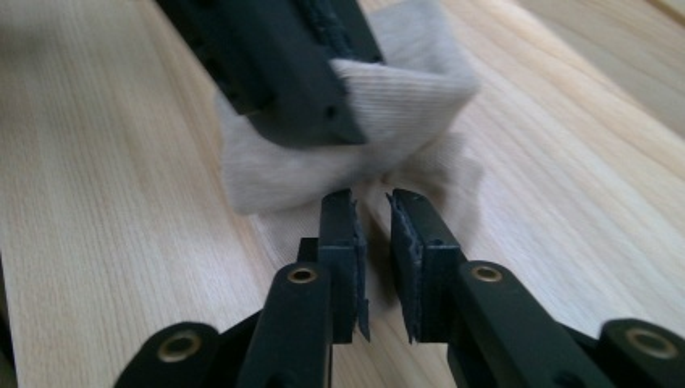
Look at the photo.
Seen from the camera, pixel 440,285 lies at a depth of seven centimetres.
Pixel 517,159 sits thirteen centimetres from the camera.
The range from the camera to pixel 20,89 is sixteen centimetres.
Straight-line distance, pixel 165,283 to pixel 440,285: ten centimetres.
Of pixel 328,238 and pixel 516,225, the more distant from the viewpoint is pixel 516,225.
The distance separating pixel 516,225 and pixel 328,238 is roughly eight centimetres.
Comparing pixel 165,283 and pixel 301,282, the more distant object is pixel 165,283.
